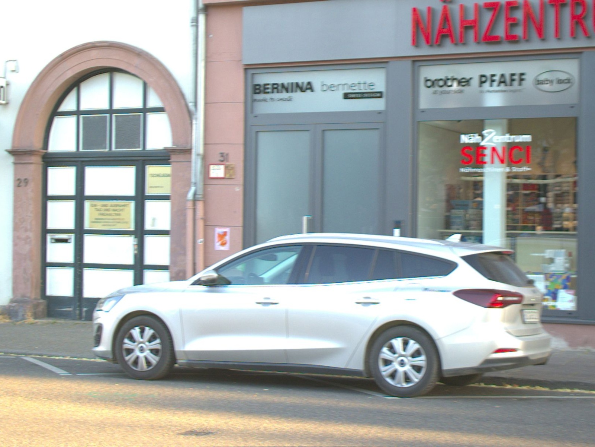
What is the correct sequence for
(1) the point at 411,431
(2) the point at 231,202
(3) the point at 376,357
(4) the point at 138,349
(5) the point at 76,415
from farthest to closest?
(2) the point at 231,202 → (4) the point at 138,349 → (3) the point at 376,357 → (5) the point at 76,415 → (1) the point at 411,431

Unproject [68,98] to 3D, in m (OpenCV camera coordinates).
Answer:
(-3.36, -1.82, 18.66)

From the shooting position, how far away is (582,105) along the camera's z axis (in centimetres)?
1526

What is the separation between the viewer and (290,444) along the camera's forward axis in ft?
28.3

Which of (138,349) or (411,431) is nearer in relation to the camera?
(411,431)

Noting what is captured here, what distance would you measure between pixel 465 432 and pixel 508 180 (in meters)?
6.96

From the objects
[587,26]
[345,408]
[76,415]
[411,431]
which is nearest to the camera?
[411,431]

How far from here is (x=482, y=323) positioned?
36.7ft

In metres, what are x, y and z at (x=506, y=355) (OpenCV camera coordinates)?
(1.83, 1.14, 11.18)

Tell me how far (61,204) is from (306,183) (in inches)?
161

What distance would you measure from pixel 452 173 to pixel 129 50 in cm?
486

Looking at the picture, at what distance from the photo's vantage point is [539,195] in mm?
18882

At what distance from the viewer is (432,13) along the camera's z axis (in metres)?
15.9

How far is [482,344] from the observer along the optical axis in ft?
36.7

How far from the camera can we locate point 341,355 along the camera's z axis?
11.6m

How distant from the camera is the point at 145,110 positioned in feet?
59.6

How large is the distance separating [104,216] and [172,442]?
10.1m

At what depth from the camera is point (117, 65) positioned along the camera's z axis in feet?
59.5

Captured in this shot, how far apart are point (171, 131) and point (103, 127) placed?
1142mm

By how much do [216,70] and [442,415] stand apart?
321 inches

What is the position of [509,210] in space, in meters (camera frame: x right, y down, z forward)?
(2.64, -0.16, 15.89)

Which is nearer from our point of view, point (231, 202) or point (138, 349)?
point (138, 349)
